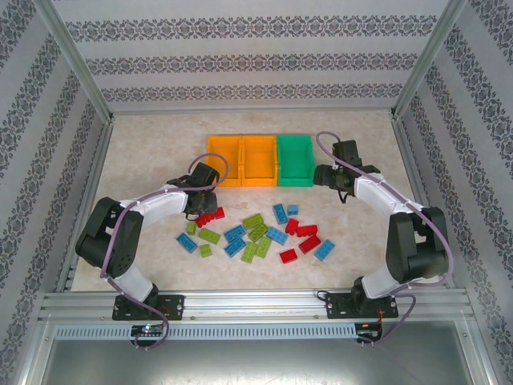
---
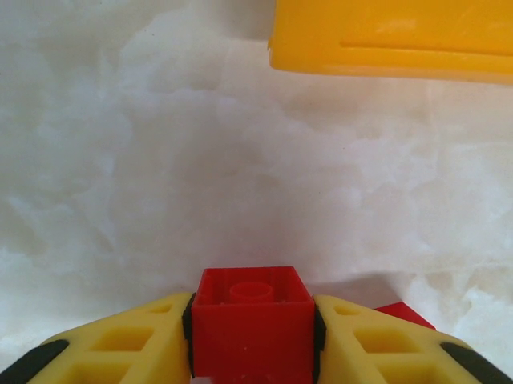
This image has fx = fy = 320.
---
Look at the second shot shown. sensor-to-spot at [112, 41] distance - 10.3 centimetres
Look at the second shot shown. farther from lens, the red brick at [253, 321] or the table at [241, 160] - the table
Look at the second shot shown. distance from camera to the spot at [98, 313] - 11.0 centimetres
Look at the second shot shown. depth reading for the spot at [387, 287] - 11.4 centimetres
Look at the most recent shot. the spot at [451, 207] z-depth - 11.3 centimetres
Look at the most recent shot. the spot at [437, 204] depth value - 11.3 centimetres
